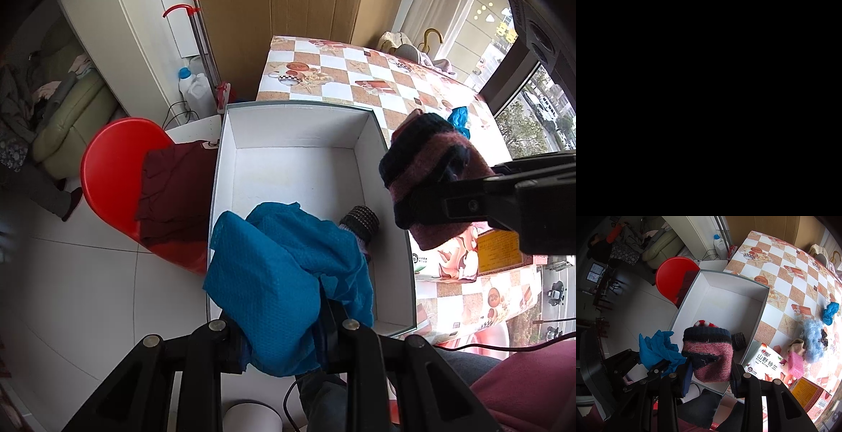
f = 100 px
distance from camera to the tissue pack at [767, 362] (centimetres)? 21.4 centimeters.
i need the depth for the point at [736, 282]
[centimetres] 26.3 centimeters.
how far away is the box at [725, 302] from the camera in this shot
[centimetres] 33.1 centimeters.
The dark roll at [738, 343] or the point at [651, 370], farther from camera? The dark roll at [738, 343].
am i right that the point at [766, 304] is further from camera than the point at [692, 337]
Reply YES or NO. YES.
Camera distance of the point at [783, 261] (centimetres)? 27.3 centimeters.
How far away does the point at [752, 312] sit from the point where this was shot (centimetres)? 30.0 centimeters.
